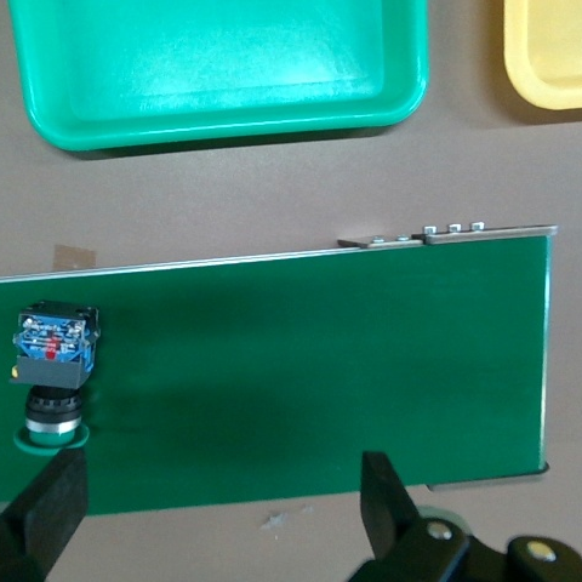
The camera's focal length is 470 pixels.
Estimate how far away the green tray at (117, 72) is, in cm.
29.2
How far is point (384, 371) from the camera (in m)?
0.28
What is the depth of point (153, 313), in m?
0.27
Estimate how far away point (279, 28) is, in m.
0.31
